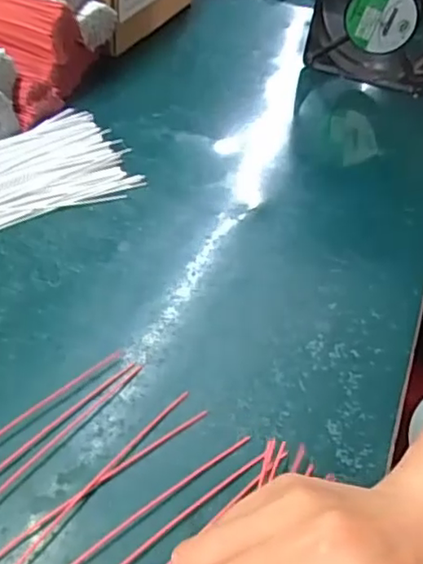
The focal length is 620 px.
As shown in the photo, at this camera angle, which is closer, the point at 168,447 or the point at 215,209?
the point at 168,447

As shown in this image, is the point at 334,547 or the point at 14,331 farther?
the point at 14,331

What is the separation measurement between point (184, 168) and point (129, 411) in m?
0.220

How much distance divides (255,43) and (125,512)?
505 mm

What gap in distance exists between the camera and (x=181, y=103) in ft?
1.782

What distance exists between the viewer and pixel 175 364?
0.345m

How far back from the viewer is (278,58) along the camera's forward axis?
619 mm

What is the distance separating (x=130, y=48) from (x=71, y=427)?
41.5cm

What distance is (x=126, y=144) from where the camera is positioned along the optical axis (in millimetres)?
490

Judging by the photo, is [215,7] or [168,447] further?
[215,7]

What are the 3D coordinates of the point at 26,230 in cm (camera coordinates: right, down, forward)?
(-12.6, -3.5, 41.3)

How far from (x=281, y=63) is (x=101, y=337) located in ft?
1.261

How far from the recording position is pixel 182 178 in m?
0.466

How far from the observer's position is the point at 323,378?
0.352m

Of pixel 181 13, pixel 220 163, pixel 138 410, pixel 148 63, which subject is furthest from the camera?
pixel 181 13

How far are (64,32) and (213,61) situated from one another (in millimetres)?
162

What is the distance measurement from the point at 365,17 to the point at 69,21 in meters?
0.256

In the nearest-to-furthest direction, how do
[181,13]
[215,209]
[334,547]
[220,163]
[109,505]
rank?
[334,547] < [109,505] < [215,209] < [220,163] < [181,13]

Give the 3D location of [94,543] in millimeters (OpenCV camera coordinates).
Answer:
(-53, 118, 271)

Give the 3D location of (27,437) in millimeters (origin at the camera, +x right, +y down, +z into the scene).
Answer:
(-94, 79, 305)

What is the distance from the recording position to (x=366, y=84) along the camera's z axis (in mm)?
600

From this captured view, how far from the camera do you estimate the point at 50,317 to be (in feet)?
1.188

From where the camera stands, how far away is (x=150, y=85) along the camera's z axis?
54.7 centimetres
